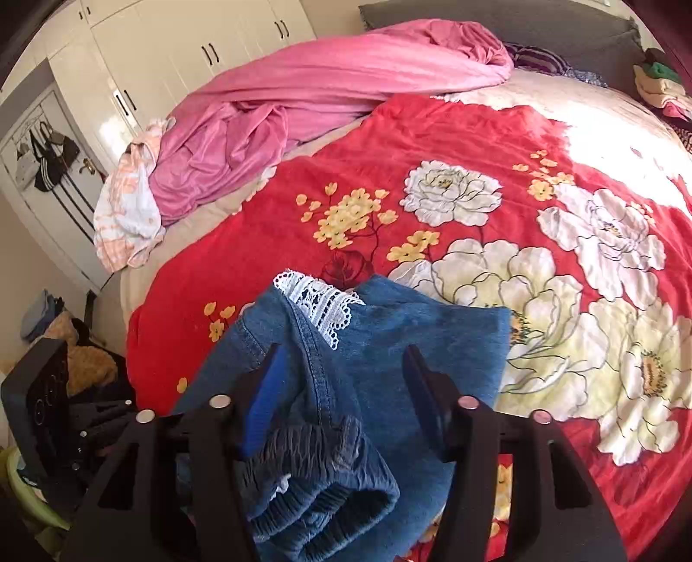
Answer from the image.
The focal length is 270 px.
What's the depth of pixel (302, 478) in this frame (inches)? The camera is separated from pixel (302, 478) by 3.6 inches.
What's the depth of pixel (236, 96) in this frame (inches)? The camera is separated from pixel (236, 96) by 19.4 inches.
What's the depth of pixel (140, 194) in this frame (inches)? The camera is separated from pixel (140, 194) by 18.4 inches.
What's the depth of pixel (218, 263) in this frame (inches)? The camera is separated from pixel (218, 263) by 12.4 inches.
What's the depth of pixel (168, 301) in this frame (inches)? The camera is separated from pixel (168, 301) by 11.6 inches.
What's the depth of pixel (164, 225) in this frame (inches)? The camera is separated from pixel (164, 225) by 20.6 inches.
